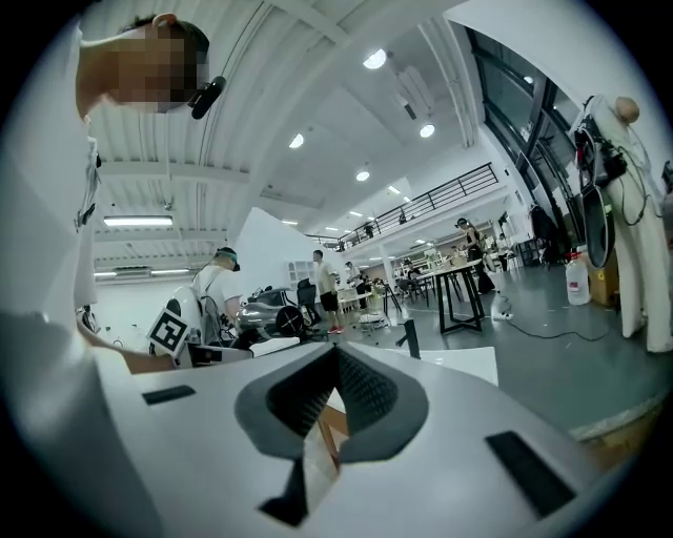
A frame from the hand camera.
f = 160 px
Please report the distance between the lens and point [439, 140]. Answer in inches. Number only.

183.8

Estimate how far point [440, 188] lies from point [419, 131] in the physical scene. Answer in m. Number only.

2.482

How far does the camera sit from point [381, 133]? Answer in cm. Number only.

495.2

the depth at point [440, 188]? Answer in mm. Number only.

5291

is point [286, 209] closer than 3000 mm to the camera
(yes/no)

no

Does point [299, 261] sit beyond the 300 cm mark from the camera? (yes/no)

yes

